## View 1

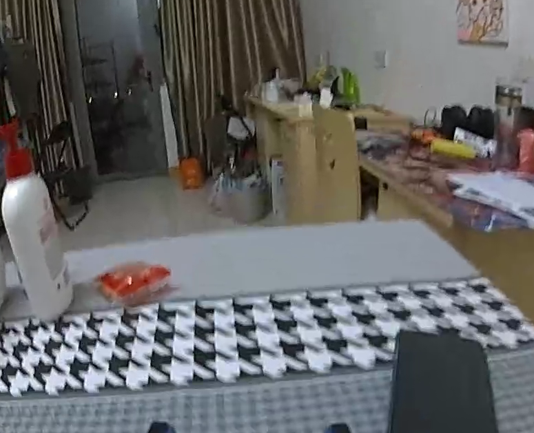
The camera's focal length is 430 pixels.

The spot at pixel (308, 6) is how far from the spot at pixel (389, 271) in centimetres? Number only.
333.9
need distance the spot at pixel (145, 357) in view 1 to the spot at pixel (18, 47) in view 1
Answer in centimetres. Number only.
358.4
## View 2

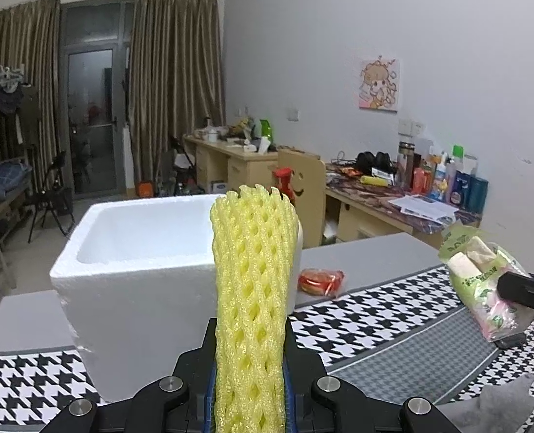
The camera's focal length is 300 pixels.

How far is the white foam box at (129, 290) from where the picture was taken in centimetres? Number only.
19.8
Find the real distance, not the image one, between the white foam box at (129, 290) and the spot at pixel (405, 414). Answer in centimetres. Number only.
19.4
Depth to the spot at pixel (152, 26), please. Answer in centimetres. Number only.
289.8
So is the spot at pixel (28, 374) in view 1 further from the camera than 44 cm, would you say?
No.
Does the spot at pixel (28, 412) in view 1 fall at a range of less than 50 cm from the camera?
Yes.
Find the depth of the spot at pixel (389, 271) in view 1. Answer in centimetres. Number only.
44.0
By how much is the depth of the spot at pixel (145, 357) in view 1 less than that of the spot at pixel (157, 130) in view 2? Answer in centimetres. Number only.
302.3
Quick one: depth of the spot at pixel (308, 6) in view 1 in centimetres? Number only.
321.5
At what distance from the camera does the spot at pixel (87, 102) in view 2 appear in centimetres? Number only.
301.2
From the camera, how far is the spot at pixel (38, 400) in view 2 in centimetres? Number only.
20.6
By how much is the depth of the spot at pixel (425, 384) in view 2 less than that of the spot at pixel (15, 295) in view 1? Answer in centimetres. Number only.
15.2
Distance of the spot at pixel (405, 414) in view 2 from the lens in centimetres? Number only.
6.0
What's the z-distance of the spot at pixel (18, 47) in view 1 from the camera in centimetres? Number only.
288.9
